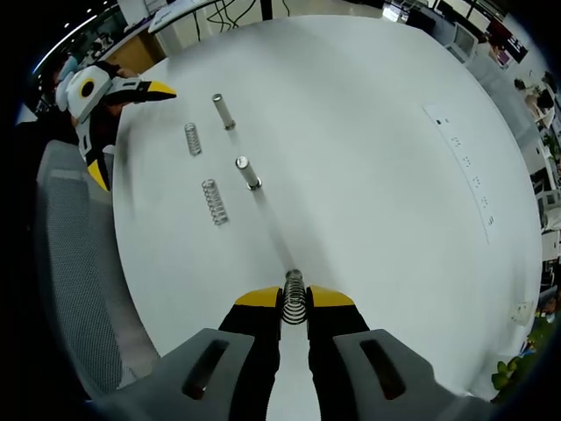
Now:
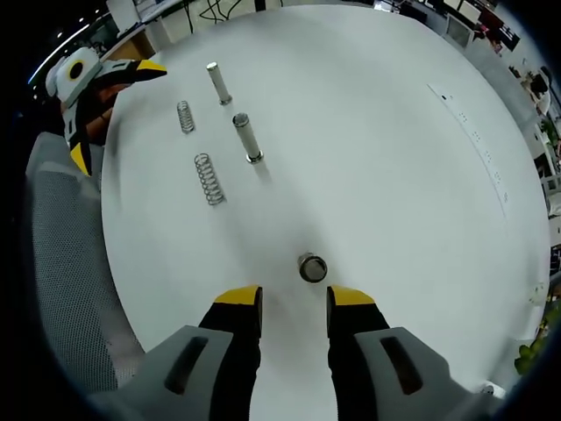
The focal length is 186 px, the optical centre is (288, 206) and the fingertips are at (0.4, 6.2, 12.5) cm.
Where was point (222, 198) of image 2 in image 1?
[226, 218]
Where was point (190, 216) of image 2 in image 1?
[198, 232]
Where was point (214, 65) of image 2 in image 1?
[218, 98]
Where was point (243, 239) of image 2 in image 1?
[245, 254]
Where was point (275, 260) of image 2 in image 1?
[273, 273]
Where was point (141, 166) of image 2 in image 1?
[152, 180]
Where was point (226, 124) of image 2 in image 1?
[230, 150]
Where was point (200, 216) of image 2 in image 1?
[206, 232]
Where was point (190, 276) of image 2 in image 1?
[199, 284]
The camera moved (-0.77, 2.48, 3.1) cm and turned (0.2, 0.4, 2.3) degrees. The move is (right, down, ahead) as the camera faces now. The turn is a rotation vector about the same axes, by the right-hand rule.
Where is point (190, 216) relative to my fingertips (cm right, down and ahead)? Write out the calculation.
Same point in image 1: (198, 232)
Lens distortion: too large to triangulate
Estimated depth ≈ 15.9 cm
Right of the camera ≈ -9.3 cm
Down from the camera ≈ 0.9 cm
From the fingertips = (right, down, depth) - fingertips = (-9.3, 0.9, 15.9) - (0.4, 6.2, 12.5) = (-9.7, -5.3, 3.4) cm
If I closed now, would that point be between the fingertips? no
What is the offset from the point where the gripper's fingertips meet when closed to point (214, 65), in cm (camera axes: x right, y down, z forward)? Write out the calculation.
Same point in image 1: (218, 98)
Lens distortion: too large to triangulate
Estimated depth ≈ 13.7 cm
Right of the camera ≈ -7.5 cm
Down from the camera ≈ -14.3 cm
From the fingertips = (right, down, depth) - fingertips = (-7.5, -14.3, 13.7) - (0.4, 6.2, 12.5) = (-7.9, -20.5, 1.2) cm
If I closed now, would that point be between the fingertips? no
